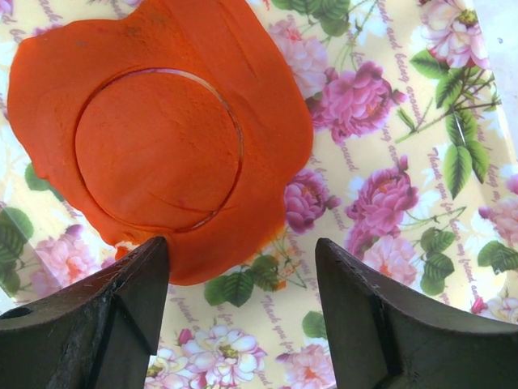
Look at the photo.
The distance from the fingertips to the floral tray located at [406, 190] is 8.0 cm.
